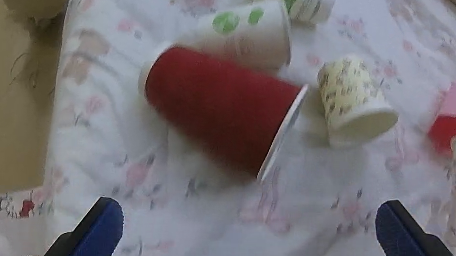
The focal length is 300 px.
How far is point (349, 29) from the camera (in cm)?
36.3
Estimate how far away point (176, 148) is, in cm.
26.2
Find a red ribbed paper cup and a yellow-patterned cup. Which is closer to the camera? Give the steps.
Red ribbed paper cup: at (239, 112), depth: about 21.0 cm
Yellow-patterned cup: at (358, 114), depth: about 23.9 cm
Depths: 21.0 < 23.9
Closer to the camera: red ribbed paper cup
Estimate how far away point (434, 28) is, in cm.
38.8
